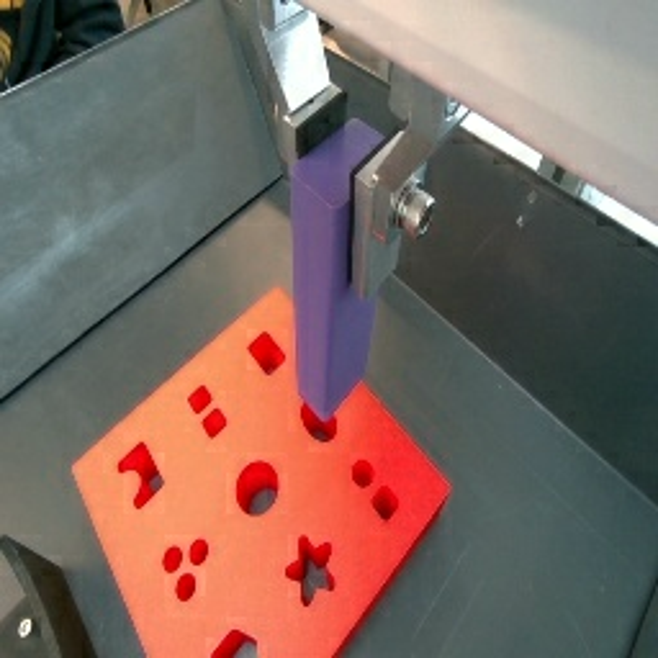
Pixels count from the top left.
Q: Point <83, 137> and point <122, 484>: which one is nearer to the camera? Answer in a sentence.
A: In this photo, of point <83, 137> and point <122, 484>, the one closer to the camera is point <122, 484>.
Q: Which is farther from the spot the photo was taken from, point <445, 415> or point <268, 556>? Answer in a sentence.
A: Ranking point <445, 415> and point <268, 556> by depth, the farther comes out as point <445, 415>.
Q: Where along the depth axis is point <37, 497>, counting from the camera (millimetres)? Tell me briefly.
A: The camera sees point <37, 497> at a depth of 381 mm.
